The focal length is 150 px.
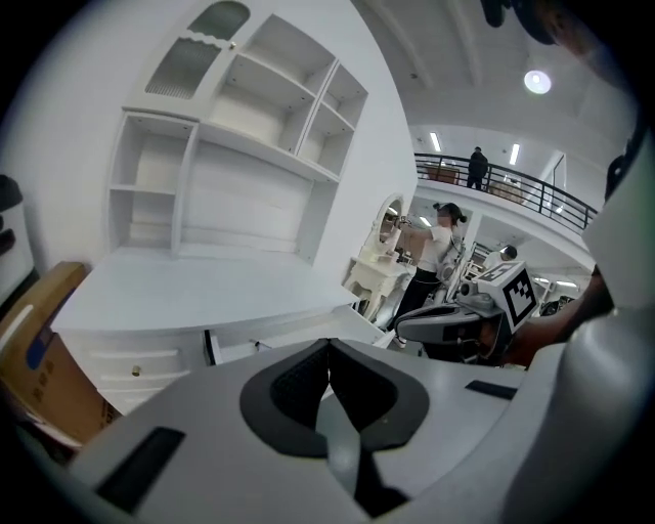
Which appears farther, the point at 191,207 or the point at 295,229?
the point at 295,229

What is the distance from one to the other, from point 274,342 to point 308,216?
0.76 metres

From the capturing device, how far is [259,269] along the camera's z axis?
64.4 centimetres

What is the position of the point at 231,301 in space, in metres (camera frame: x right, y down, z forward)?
(-0.270, 0.107, 0.397)

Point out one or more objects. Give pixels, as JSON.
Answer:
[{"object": "person", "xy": [439, 256]}]

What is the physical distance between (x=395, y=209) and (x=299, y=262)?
5.145ft

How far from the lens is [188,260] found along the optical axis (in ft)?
1.62

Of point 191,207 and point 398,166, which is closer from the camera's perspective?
point 191,207

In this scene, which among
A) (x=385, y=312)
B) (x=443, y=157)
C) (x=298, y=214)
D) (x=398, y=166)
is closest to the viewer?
(x=298, y=214)

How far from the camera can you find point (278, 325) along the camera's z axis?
54.6cm

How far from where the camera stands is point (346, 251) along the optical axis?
148.6cm

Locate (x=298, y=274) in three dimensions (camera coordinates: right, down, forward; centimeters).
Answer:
(-13.6, 5.3, 74.3)

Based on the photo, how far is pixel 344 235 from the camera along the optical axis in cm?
136.3

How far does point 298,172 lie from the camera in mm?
811

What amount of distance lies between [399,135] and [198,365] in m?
2.25

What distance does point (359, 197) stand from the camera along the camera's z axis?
1.28m

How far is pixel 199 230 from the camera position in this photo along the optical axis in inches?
25.28

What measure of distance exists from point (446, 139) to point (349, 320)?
5968 mm
